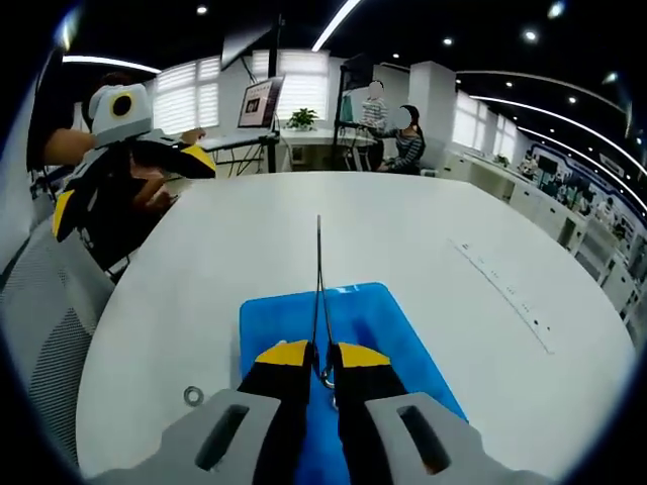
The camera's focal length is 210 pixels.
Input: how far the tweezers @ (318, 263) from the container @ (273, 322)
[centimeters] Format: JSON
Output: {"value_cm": 11.6}
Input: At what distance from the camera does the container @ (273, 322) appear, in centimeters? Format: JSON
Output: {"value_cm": 16.2}
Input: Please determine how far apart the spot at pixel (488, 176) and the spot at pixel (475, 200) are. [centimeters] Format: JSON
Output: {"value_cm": 263.9}
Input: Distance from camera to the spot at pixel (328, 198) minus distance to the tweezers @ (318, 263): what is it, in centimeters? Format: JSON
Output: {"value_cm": 21.9}
